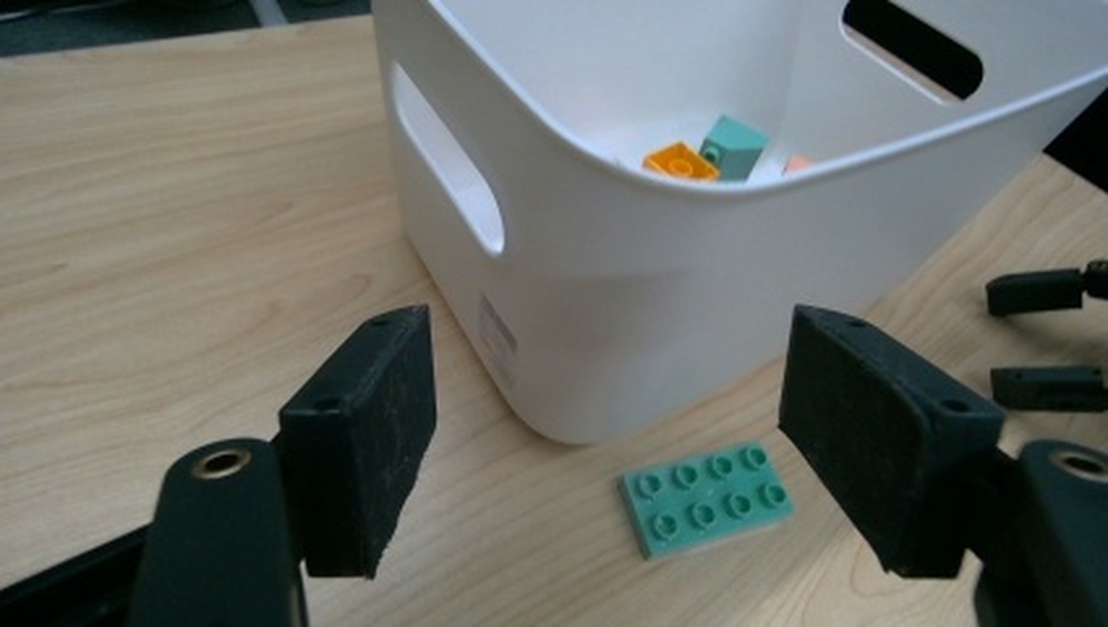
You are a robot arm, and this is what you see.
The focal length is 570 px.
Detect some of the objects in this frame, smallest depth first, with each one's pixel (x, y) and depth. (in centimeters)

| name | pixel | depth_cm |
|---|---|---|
| white plastic bin | [602, 296] | 14.3 |
| teal toy brick | [688, 502] | 21.9 |
| teal toy brick | [733, 147] | 32.0 |
| orange toy brick | [680, 160] | 32.0 |

